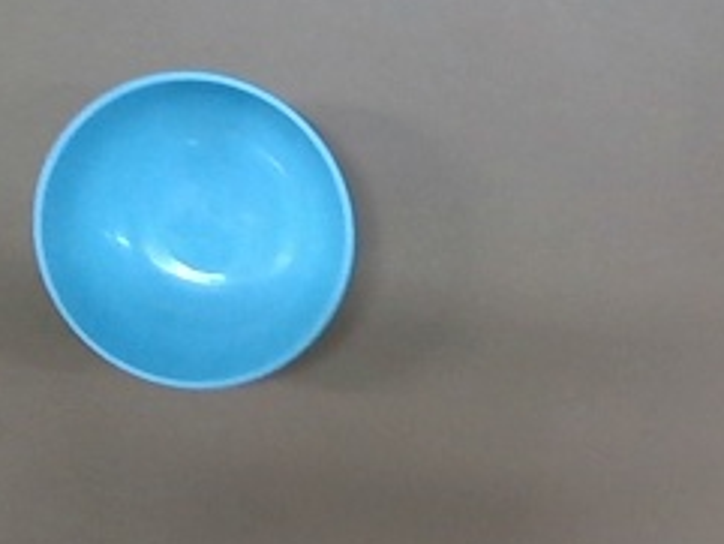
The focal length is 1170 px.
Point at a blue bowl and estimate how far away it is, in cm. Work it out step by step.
Position in the image: (193, 229)
Edges: (34, 229), (352, 229)
Apparent span = 352 - 34 = 318 px
Physical span ~ 13.4 cm
Distance from the camera = focal length * physical span / apparent span = 1170 * 13.4 / 318 = 49.3 cm
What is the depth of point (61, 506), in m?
0.577
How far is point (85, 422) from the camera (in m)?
0.567
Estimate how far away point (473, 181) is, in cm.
54.3
